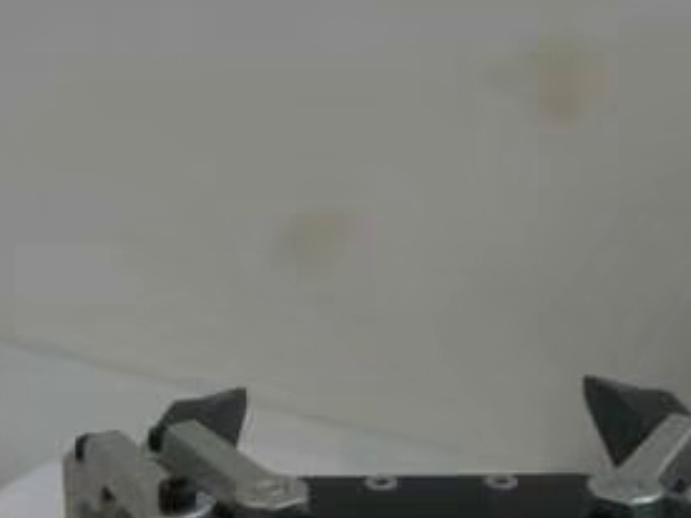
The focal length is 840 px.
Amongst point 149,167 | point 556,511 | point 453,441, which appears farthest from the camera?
point 453,441

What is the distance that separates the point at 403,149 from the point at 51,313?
29.5 centimetres

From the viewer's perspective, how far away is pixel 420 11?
2.103ft

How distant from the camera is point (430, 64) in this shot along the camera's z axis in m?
0.651

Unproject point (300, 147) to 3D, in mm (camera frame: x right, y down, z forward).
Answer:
(-34, -87, 645)

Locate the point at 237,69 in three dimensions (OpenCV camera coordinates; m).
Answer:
(-0.081, -0.144, 0.627)

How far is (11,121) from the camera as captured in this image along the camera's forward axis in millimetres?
608

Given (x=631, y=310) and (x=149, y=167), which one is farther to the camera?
(x=631, y=310)

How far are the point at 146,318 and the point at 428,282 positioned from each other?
22.4 centimetres

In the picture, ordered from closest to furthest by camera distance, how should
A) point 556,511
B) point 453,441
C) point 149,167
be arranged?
point 556,511
point 149,167
point 453,441

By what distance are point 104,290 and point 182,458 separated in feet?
1.607

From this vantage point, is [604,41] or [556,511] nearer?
[556,511]

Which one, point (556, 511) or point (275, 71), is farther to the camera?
point (275, 71)

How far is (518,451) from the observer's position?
0.726 m

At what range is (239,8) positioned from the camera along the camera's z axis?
2.028 feet

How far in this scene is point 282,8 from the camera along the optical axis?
62.3 cm

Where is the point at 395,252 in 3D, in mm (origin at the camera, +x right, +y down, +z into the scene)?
(41, -6, 675)

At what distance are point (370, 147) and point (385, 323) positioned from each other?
5.65 inches

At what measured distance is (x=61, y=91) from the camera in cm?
60.9

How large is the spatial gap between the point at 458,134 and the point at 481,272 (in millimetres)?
116

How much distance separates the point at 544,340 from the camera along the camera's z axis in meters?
0.711

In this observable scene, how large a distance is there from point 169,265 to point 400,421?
229mm

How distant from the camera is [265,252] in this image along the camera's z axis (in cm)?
65.7
